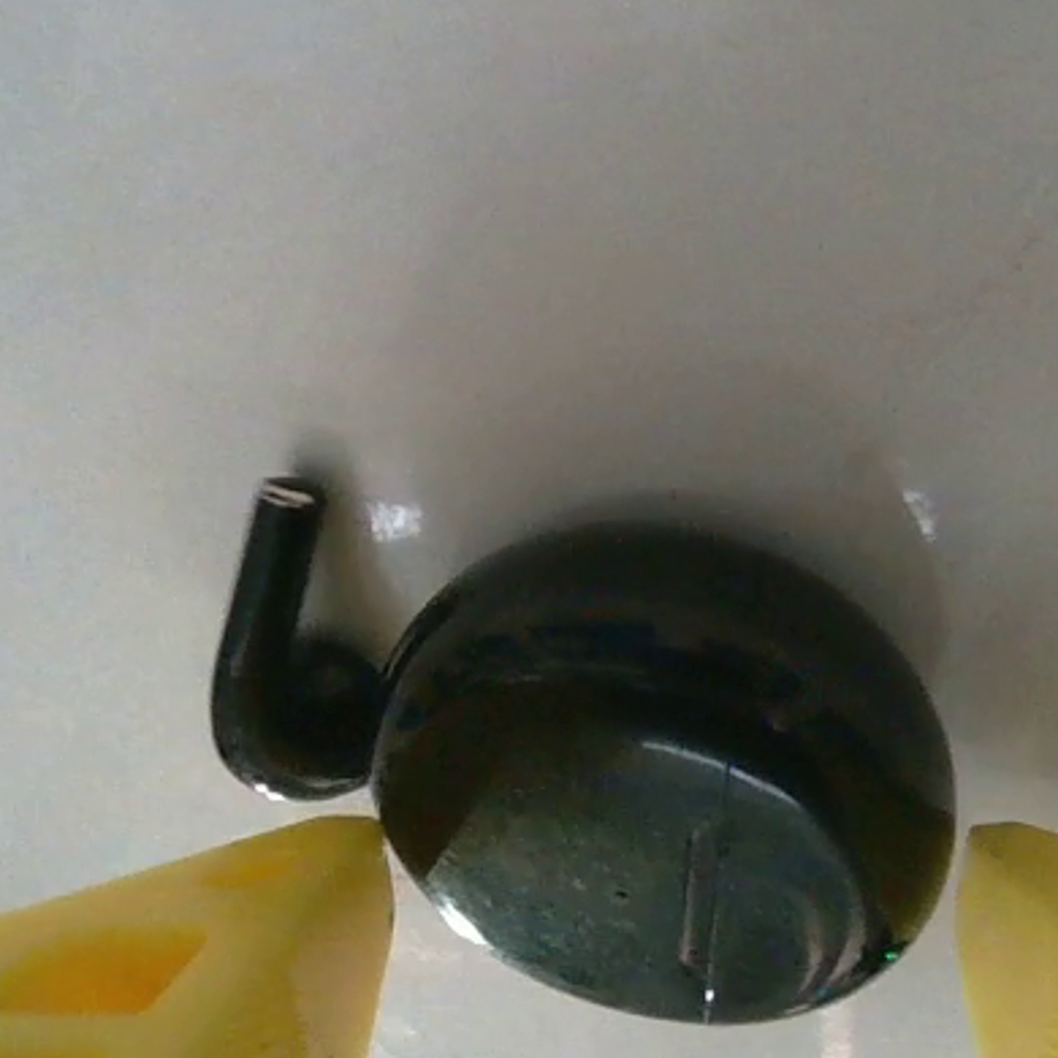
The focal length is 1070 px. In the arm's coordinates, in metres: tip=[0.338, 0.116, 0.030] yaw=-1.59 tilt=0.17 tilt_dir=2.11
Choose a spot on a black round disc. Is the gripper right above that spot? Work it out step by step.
Black round disc: pixel (665, 774)
Spot straight below the gripper: (674, 870)
Gap right in the picture ≈ 0.001 m
Gap up in the picture ≈ 0.019 m
Picture right, in the arm's axes = (cos(yaw), sin(yaw)) = (cos(-1.59), sin(-1.59)) = (-0.019, -1.000)
Picture up, in the arm's axes = (-sin(yaw), cos(yaw)) = (1.000, -0.019)
Move = gap right · picture right + gap up · picture up = 0.001 · (-0.019, -1.000) + 0.019 · (1.000, -0.019) = (0.019, -0.001) m
Target = tip + move = (0.338, 0.116) + (0.019, -0.001) = (0.357, 0.115) m
Distance to move = √(0.019² + (-0.001)²) = 0.019 m
Lined up (within 0.02 m)? 0.019 < 0.02, so yes
